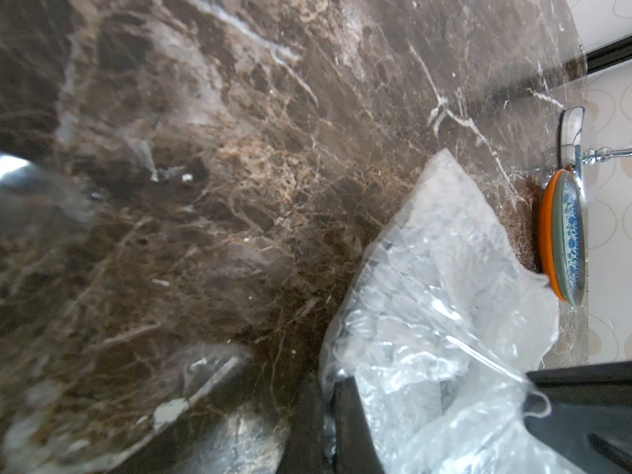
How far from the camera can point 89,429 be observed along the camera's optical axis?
7.4cm

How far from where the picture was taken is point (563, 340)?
0.365 m

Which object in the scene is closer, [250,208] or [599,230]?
[250,208]

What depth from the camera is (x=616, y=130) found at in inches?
20.12

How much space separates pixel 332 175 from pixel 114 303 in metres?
0.093

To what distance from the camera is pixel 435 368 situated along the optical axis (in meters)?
0.103

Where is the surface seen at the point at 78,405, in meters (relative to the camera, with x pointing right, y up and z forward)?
(-0.063, -0.042, 0.073)

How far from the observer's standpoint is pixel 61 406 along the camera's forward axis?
0.233 ft

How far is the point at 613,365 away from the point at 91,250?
16.2 cm

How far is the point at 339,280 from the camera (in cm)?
12.6

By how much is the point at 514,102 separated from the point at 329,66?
25.1 cm

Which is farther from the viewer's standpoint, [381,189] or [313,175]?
[381,189]

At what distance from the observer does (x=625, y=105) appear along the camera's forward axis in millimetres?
505

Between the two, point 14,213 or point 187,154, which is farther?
point 187,154

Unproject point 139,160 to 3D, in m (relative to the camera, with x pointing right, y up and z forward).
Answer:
(-0.053, 0.021, 0.082)

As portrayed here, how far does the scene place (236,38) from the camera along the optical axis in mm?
99

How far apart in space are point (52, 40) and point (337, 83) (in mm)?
100
